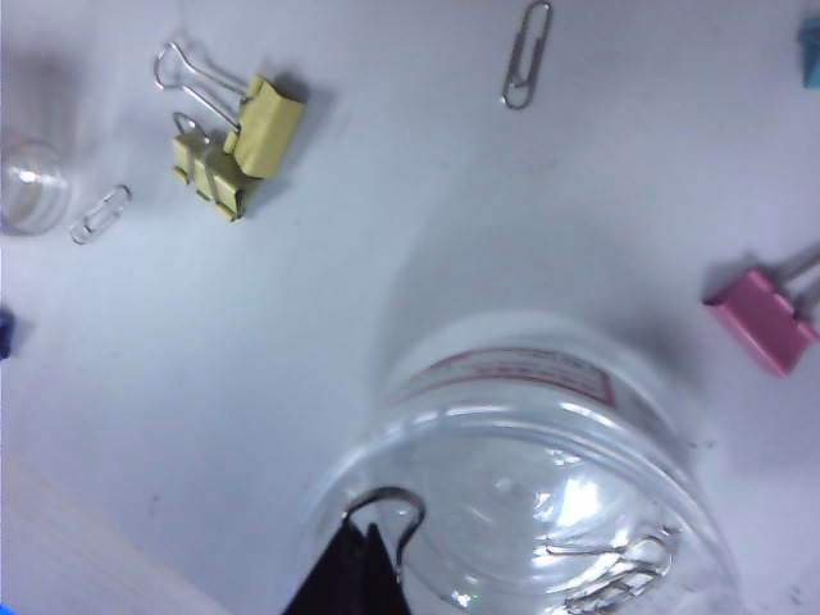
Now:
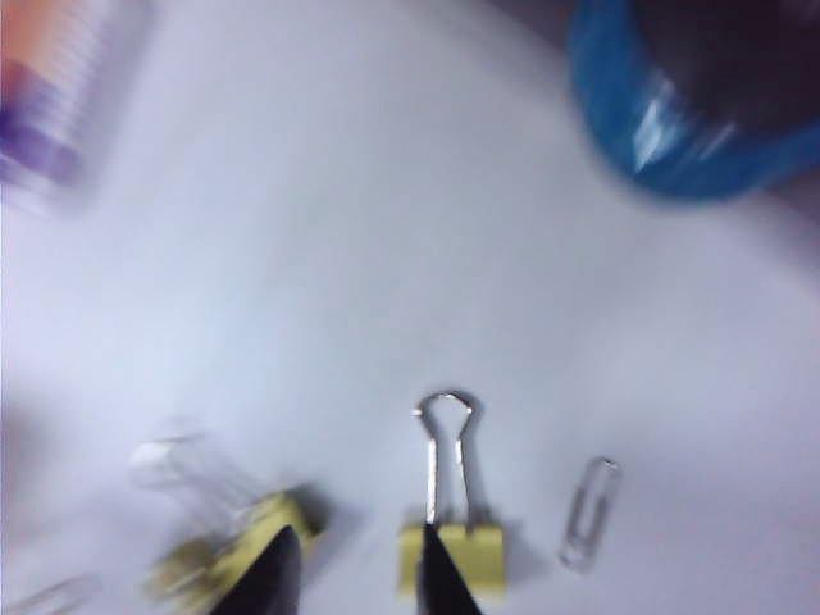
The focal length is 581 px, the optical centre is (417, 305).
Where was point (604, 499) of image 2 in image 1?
[539, 40]
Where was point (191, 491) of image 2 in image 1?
[195, 95]
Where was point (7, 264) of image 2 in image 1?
out of view
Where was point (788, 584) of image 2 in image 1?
[713, 92]
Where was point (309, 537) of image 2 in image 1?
[291, 113]
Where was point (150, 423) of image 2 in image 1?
[152, 41]
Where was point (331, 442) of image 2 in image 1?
[298, 31]
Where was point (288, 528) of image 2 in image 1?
on the gripper
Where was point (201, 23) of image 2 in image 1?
out of view
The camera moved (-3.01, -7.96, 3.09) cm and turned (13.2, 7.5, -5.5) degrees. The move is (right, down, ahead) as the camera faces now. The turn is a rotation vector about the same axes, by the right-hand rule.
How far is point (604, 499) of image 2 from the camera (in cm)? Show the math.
In image 1: (539, 40)
Lens distortion: small
Without the rotation = (539, 40) rotated by (-13.2, -7.5, 5.5) degrees = (472, 200)
Shift in y = 200 - 499 = -299 px
Pixels from centre = 200 - 305 = -105 px
Depth = (focal length * move down - pixels from centre * move ahead) / shift = (581 * (-7.96) - (-105) * 3.09) / (-299) = (-4624.76 - (-324.45)) / (-299) = -4300.31 / (-299) = 14.4 cm
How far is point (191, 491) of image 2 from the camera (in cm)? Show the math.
In image 1: (195, 95)
Lens distortion: small
Without the rotation = (195, 95) rotated by (-13.2, -7.5, 5.5) degrees = (134, 206)
Shift in y = 206 - 491 = -285 px
Pixels from centre = 206 - 305 = -99 px
Depth = (focal length * move down - pixels from centre * move ahead) / shift = (581 * (-7.96) - (-99) * 3.09) / (-285) = (-4624.76 - (-305.91)) / (-285) = -4318.85 / (-285) = 15.2 cm
